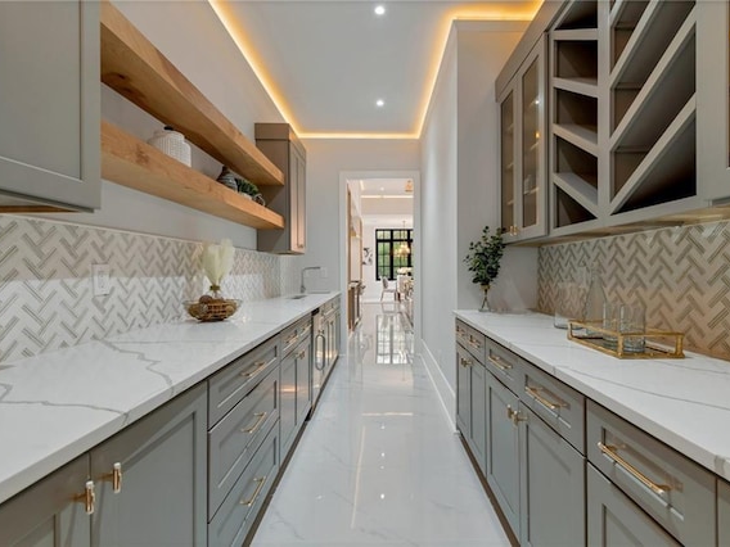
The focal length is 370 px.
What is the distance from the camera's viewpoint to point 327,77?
3634mm

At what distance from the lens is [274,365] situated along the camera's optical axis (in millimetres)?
1938

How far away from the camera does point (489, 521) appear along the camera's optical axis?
1778mm

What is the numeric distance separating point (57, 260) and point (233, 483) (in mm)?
1044

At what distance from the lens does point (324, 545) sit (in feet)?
5.46

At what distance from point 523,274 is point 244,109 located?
274 centimetres

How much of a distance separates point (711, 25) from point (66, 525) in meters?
1.82

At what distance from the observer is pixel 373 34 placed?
2946 millimetres

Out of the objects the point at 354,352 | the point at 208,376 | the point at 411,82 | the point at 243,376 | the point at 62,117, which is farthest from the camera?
the point at 354,352

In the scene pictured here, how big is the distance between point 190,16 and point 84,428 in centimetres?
257

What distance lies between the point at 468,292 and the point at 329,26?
7.47 ft

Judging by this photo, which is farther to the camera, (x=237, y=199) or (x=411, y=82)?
(x=411, y=82)

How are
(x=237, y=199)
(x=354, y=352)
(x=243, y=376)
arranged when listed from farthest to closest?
(x=354, y=352) > (x=237, y=199) > (x=243, y=376)

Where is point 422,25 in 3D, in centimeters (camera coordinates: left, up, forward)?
(-44, 191, 286)

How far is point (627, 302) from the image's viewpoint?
1.75 m

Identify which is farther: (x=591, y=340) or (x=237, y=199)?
(x=237, y=199)

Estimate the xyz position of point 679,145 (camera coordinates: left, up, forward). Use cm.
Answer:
(-98, 40, 113)

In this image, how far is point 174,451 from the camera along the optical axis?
1.02 metres

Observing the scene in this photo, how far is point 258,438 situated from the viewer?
171 cm

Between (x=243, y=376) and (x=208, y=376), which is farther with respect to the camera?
(x=243, y=376)

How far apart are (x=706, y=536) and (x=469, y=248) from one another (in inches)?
86.2

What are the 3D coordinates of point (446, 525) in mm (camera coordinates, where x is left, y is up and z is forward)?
(-389, -1198, 1765)

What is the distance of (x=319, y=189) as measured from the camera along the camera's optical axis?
513cm
